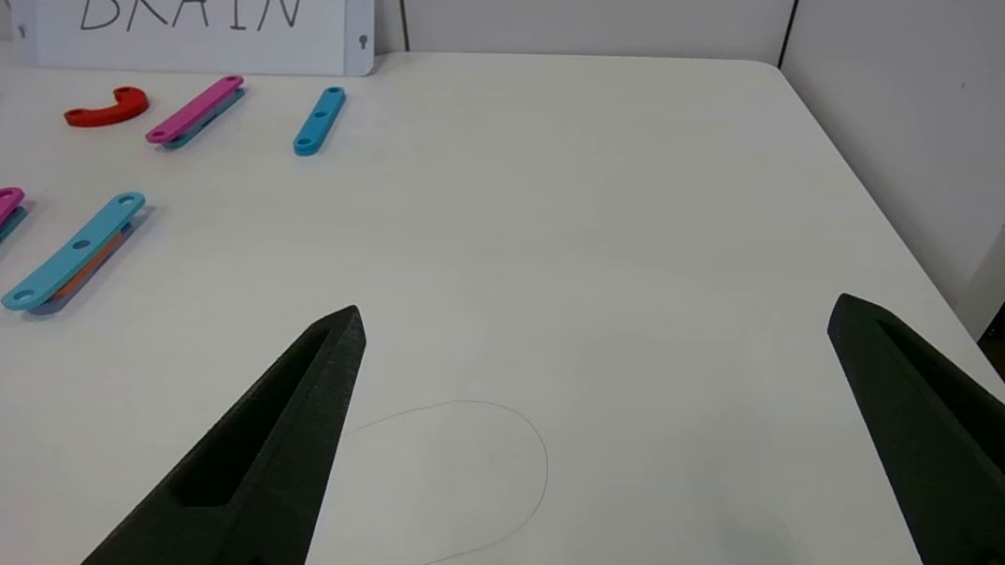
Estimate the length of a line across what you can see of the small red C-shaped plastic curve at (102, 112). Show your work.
Real size ≈ 6.2 cm
Endpoints: (73, 126), (144, 94)
Size in the image = √((144 - 73)² + (126 - 94)²) = 78 px
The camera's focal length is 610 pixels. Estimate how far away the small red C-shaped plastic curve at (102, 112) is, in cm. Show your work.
Depth = focal length × real size / size in the image = 610 × 6.2 / 78 = 48.5 cm
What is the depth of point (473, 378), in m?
0.299
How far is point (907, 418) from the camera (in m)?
0.100
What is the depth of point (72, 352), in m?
0.309
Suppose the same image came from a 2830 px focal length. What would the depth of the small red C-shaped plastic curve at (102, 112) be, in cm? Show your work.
Depth = focal length × real size / size in the image = 2830 × 6.2 / 78 = 224.9 cm
